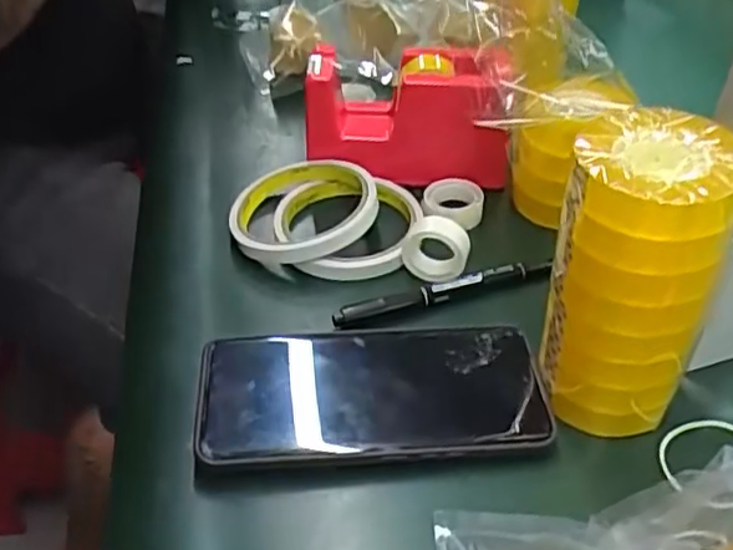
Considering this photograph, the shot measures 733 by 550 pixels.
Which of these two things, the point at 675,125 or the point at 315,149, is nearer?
the point at 675,125

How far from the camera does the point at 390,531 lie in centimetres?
32.1

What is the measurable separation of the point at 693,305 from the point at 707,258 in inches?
1.01

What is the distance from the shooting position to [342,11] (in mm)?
539

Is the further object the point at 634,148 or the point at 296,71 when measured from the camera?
the point at 296,71

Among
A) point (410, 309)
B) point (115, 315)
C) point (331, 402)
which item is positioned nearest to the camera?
point (331, 402)

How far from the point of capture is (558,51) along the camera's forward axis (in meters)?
0.385

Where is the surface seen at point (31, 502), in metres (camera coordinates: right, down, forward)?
(-0.468, 0.318, 1.051)

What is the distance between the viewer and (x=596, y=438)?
14.05 inches

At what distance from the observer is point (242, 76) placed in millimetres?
578

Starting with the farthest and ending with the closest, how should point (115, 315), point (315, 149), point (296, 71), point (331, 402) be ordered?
point (115, 315) → point (296, 71) → point (315, 149) → point (331, 402)

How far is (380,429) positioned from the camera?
1.104 feet

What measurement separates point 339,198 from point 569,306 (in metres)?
0.201

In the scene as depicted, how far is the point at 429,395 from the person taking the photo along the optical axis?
0.347m

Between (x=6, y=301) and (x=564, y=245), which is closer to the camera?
(x=564, y=245)

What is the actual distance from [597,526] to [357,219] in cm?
20.6

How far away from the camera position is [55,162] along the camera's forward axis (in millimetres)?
743

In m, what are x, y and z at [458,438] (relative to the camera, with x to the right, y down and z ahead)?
(0.041, 0.073, 0.336)

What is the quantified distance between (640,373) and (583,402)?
0.031 meters

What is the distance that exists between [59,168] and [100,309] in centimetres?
16.5

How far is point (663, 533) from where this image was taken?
10.88 inches

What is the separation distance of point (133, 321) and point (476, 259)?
0.200 m

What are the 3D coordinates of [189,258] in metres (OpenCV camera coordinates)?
(-0.098, -0.009, 0.418)
